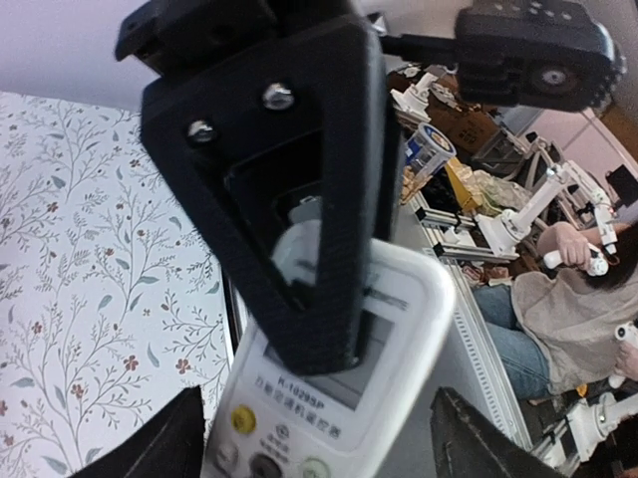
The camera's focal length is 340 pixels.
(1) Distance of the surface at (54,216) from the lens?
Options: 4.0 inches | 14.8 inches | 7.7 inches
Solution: 14.8 inches
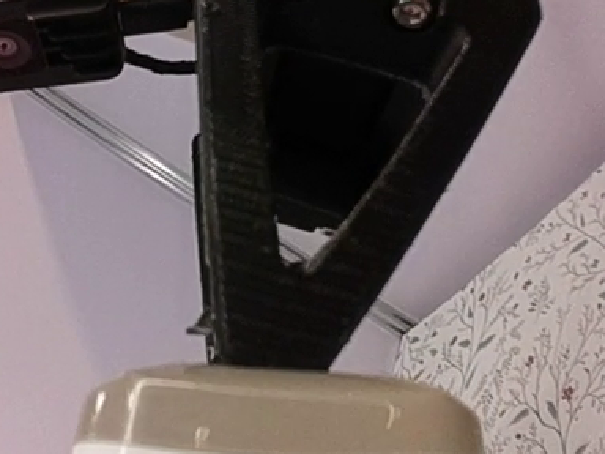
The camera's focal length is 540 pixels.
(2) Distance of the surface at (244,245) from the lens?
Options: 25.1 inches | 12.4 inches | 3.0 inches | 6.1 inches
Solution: 3.0 inches
